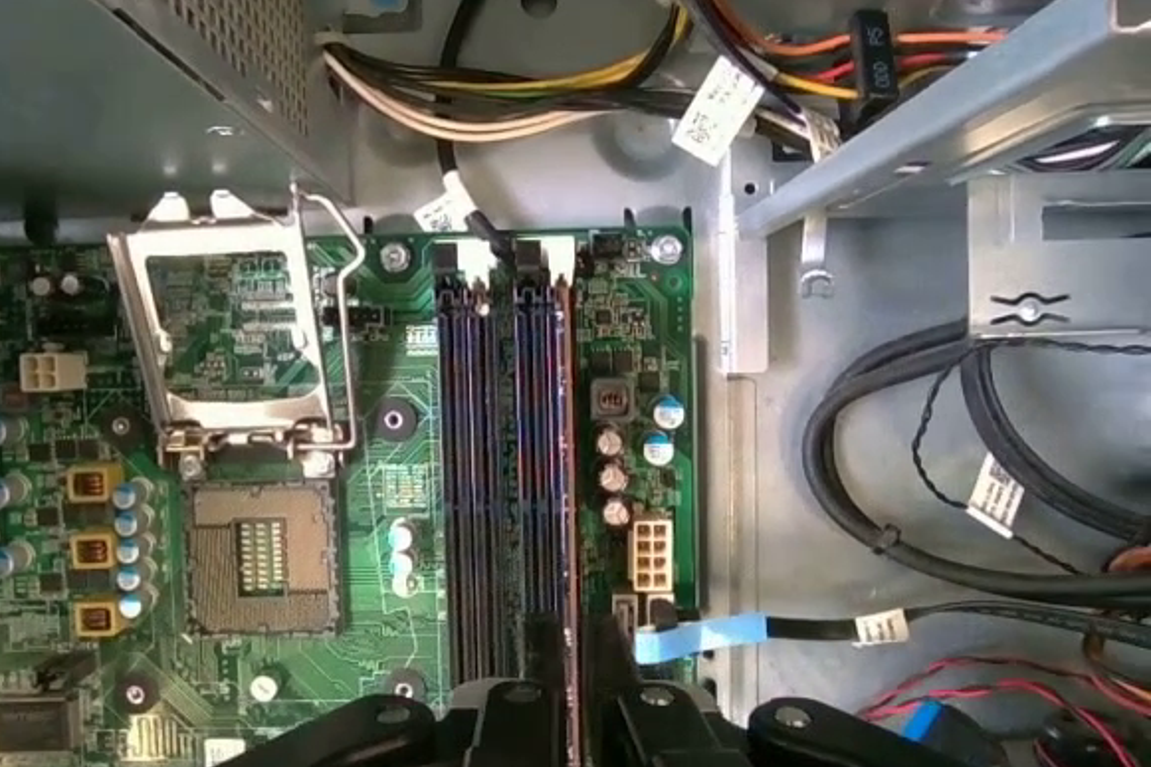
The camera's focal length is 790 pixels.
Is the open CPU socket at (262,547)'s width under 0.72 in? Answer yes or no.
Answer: no
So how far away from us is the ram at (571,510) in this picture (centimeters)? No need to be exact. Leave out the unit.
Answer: 19
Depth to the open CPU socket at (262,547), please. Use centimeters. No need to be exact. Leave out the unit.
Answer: 21
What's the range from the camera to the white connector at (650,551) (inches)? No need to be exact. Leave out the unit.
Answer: 8
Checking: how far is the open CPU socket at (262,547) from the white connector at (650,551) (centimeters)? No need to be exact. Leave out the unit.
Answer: 10
